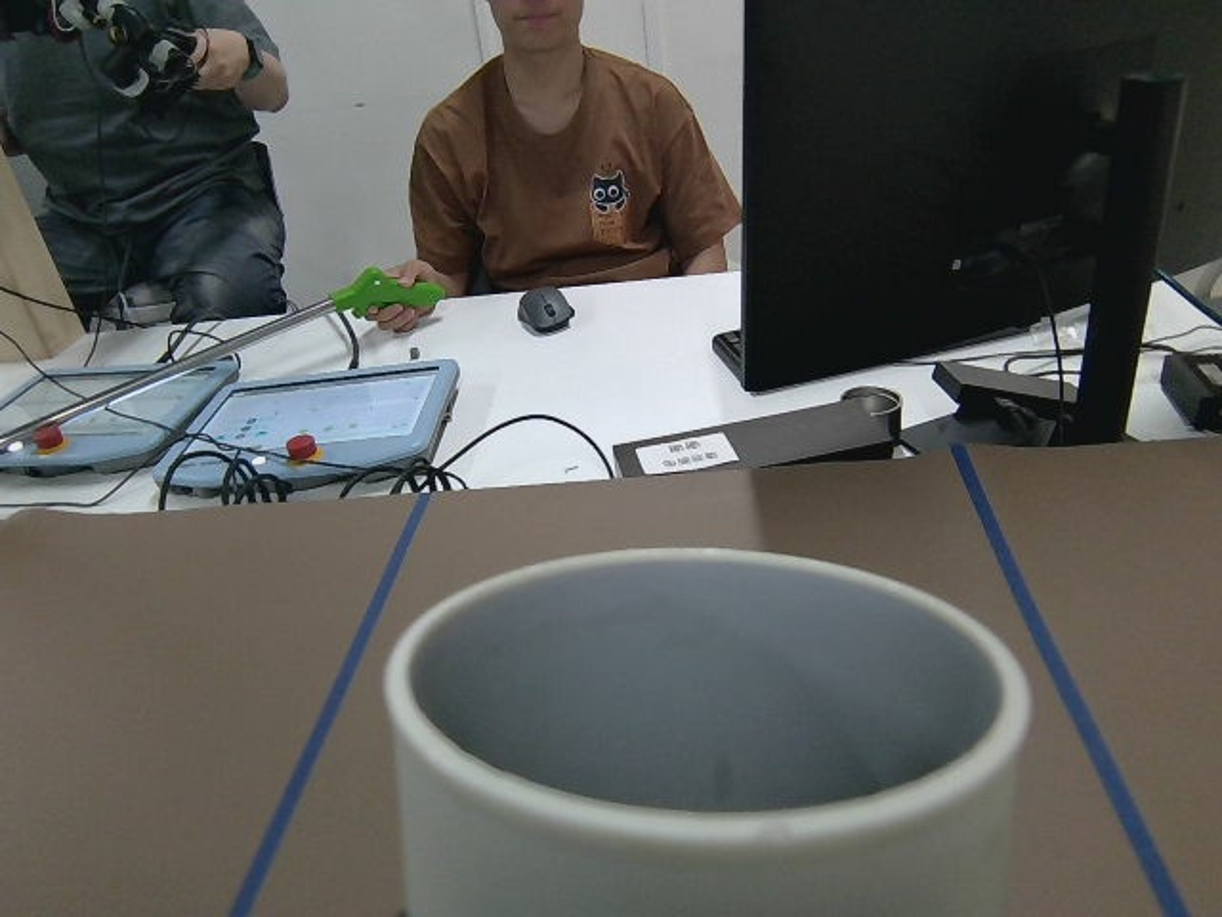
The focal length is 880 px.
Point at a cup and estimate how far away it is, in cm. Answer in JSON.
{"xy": [669, 730], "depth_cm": 15.4}
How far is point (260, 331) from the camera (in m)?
1.132
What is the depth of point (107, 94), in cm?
148.8
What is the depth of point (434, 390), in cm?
99.5
